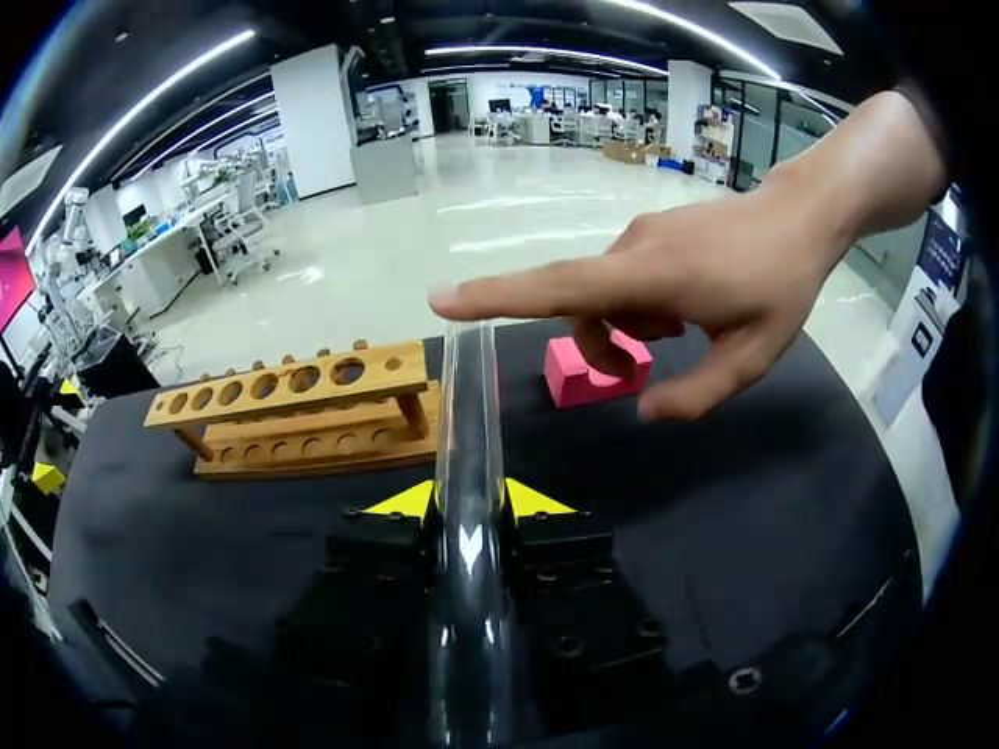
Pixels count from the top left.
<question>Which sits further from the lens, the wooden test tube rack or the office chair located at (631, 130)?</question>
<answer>the office chair</answer>
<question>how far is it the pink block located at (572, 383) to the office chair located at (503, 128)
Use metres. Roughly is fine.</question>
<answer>6.24 m</answer>
